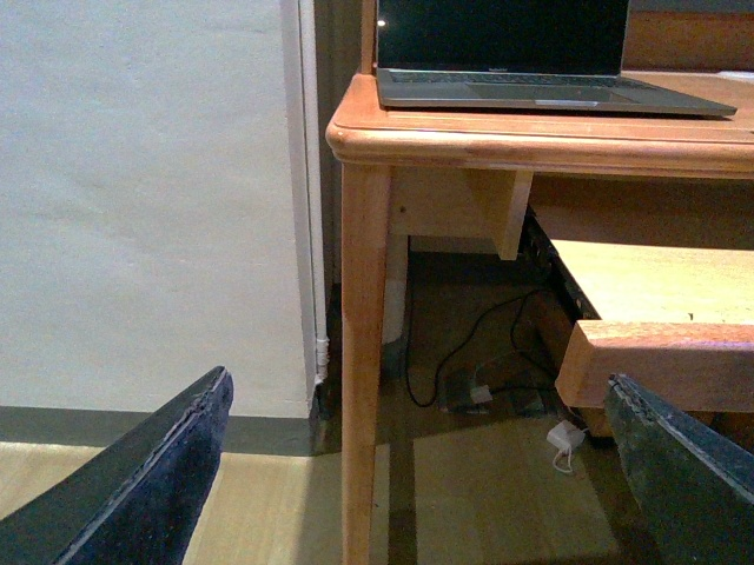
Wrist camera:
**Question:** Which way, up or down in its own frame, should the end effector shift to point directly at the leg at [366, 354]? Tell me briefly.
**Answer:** Shift down.

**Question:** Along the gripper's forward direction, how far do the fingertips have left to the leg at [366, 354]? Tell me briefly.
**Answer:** About 282 millimetres.

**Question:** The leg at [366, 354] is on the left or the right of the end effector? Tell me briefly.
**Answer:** For the leg at [366, 354], it's left.

